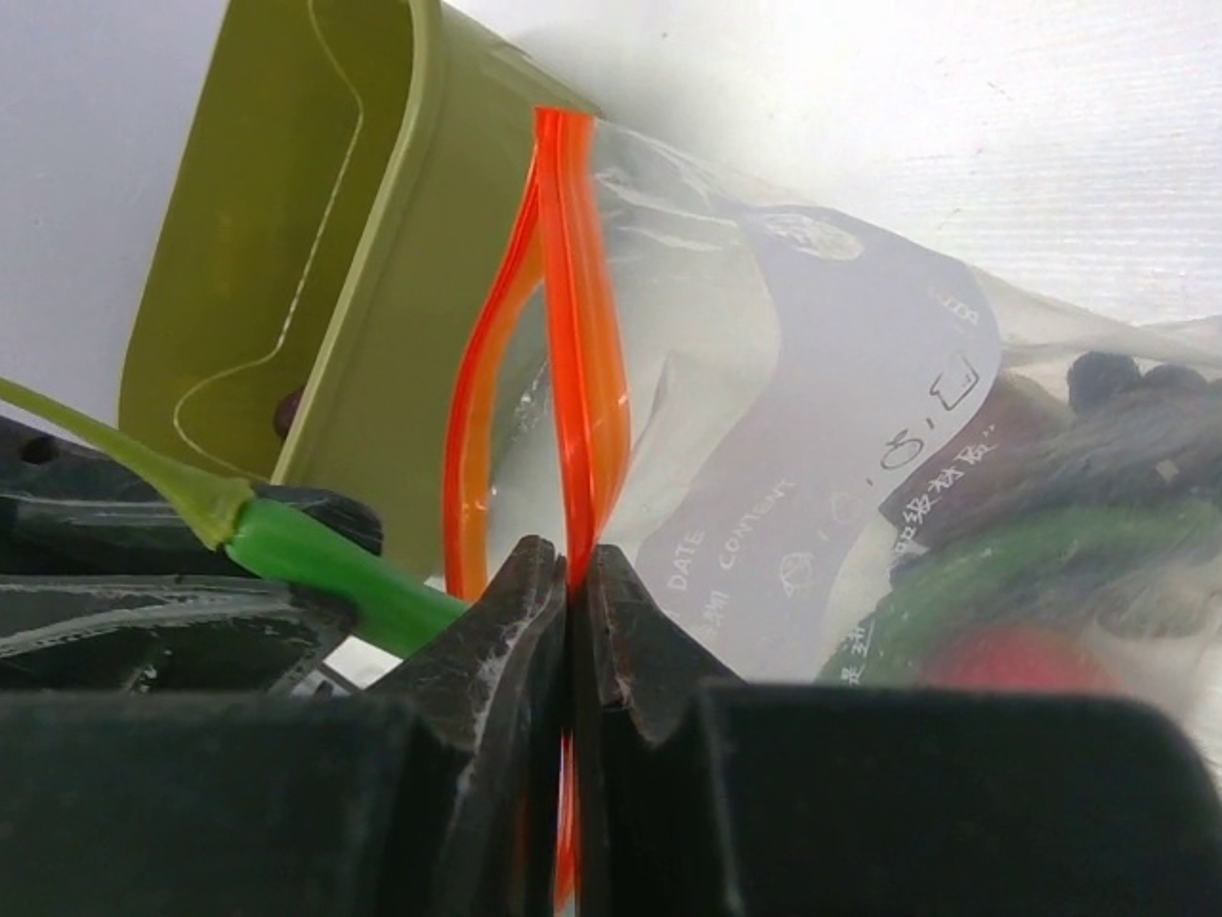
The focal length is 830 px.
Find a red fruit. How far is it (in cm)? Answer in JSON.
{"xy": [1003, 658], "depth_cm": 29.8}
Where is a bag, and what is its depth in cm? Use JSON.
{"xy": [1064, 526], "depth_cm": 29.6}
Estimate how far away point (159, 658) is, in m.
0.16
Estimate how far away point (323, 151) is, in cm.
63.7
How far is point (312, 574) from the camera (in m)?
0.15
